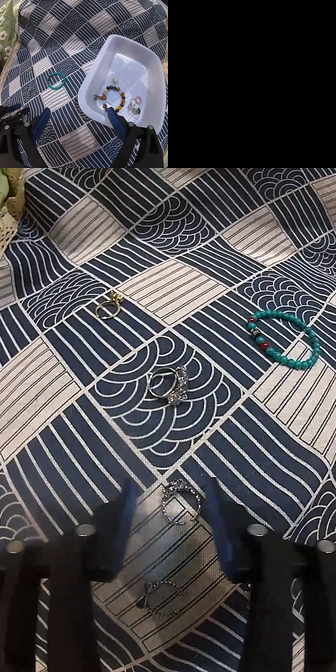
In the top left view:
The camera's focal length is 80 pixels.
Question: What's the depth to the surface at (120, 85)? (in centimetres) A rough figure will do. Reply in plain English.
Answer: From the viewpoint of this photo, the surface at (120, 85) is 22cm away.

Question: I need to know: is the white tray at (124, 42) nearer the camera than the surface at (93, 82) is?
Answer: no

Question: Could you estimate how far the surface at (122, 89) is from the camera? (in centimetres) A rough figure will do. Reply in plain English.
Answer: The camera sees the surface at (122, 89) at a depth of 21cm.

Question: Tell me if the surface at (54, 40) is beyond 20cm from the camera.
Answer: yes

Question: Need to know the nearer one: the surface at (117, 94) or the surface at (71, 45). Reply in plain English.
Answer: Comparing the surface at (117, 94) with the surface at (71, 45), the nearer to the camera is the surface at (117, 94).

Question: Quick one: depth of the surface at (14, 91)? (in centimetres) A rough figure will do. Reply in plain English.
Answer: As far as I can tell, the surface at (14, 91) is 22cm from the camera.

